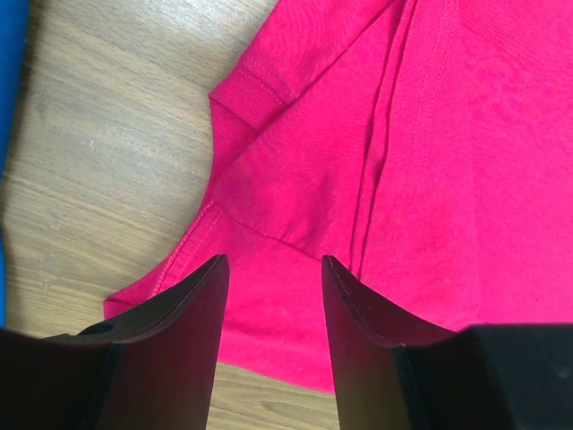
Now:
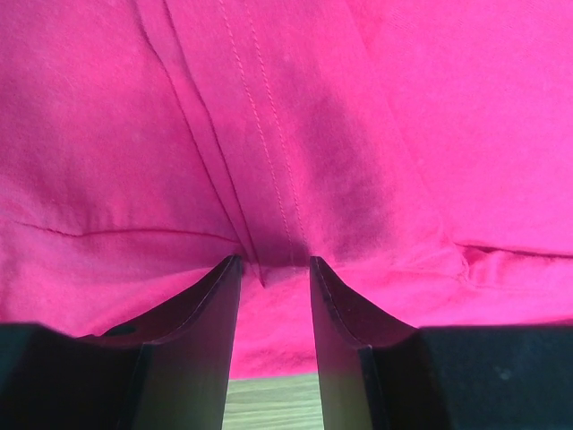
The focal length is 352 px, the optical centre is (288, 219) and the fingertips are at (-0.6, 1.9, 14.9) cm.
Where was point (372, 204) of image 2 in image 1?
[446, 276]
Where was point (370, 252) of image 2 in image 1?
[433, 308]
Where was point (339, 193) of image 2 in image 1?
[428, 264]
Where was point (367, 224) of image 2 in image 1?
[438, 289]
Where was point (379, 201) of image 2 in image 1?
[451, 275]
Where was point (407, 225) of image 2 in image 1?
[462, 296]
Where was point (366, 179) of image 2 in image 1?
[450, 259]
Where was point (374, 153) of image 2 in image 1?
[459, 245]
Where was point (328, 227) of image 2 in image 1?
[410, 285]
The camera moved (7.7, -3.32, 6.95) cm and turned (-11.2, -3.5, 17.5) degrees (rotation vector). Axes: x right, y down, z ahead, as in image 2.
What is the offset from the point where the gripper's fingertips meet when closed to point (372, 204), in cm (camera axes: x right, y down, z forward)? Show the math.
Match in image 1: (446, 276)
Lens distortion: small
With the camera's turn undone = (446, 276) rotated by (11.2, 3.5, -17.5) degrees = (472, 153)
Disparity in x = 472 - 372 = 100 px
Pixels from centre = 472 - 288 = 184 px
Depth = (focal length · move right - pixels from centre · move ahead) / disparity = (352 · 7.7 - 184 · 6.95) / 100 = (2710.4 - 1278.8) / 100 = 1431.6 / 100 = 14.3 cm
Right of the camera = (x - centre x) · depth / focal length = (372 - 288) · 14.3 / 352 = 3.4 cm
Down from the camera = (y - centre y) · depth / focal length = (204 - 219) · 14.3 / 352 = -0.6 cm
From the fingertips = (right, down, depth) - fingertips = (3.4, -0.6, 14.3) - (-0.6, 1.9, 14.9) = (4.0, -2.5, -0.6) cm
Is that point where the fingertips would close? no
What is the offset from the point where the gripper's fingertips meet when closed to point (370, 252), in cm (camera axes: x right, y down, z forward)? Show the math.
Match in image 1: (433, 308)
Lens distortion: small
With the camera's turn undone = (433, 308) rotated by (11.2, 3.5, -17.5) degrees = (466, 189)
Disparity in x = 466 - 370 = 96 px
Pixels from centre = 466 - 288 = 178 px
Depth = (focal length · move right - pixels from centre · move ahead) / disparity = (352 · 7.7 - 178 · 6.95) / 96 = (2710.4 - 1237.1) / 96 = 1473.3 / 96 = 15.3 cm
Right of the camera = (x - centre x) · depth / focal length = (370 - 288) · 15.3 / 352 = 3.6 cm
Down from the camera = (y - centre y) · depth / focal length = (252 - 219) · 15.3 / 352 = 1.4 cm
From the fingertips = (right, down, depth) - fingertips = (3.6, 1.4, 15.3) - (-0.6, 1.9, 14.9) = (4.2, -0.5, 0.4) cm
Is that point where the fingertips would close? maybe
